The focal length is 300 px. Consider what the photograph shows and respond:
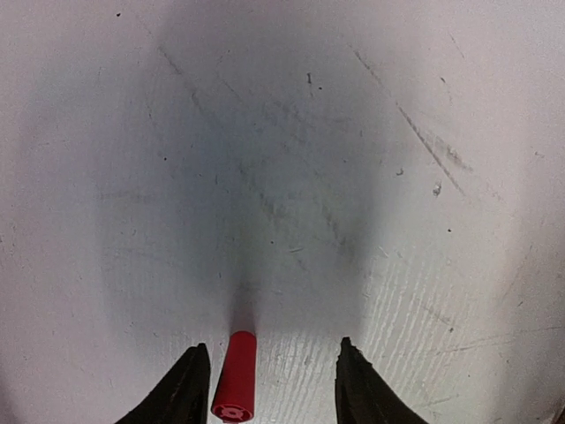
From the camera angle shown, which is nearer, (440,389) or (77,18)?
(77,18)

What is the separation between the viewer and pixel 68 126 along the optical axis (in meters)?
0.100

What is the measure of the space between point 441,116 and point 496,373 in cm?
14.4

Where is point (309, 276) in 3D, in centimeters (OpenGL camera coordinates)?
(1.3, -2.6, -10.8)

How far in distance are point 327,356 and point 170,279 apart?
7.0cm

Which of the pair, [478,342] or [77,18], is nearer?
[77,18]

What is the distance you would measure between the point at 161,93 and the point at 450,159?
0.368ft

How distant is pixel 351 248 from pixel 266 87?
65 mm

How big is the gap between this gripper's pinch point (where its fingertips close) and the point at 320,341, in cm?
2.5

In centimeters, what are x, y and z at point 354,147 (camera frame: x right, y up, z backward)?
(2.8, 2.1, -10.2)

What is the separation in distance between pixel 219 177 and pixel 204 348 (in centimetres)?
5.8

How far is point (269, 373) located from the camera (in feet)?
0.371

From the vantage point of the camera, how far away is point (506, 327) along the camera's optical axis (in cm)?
11.6

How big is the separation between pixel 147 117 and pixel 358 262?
0.310 feet

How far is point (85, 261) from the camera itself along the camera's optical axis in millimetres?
107

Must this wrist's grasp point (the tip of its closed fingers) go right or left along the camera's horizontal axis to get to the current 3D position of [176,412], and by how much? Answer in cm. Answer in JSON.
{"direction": "left", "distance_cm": 2.4}

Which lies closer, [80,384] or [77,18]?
[77,18]

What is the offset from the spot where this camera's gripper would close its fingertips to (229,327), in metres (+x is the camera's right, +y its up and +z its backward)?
(-0.018, 0.005, -0.017)

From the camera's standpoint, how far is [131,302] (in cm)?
10.9

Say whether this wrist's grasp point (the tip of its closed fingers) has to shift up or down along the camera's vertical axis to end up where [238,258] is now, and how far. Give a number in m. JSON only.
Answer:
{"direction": "up", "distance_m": 0.033}

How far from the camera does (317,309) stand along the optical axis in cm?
11.0

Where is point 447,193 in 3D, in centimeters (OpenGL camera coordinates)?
(6.7, 0.5, -10.4)

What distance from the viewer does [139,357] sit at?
11.2 cm

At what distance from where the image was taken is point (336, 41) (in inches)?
3.83

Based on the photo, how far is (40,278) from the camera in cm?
10.8
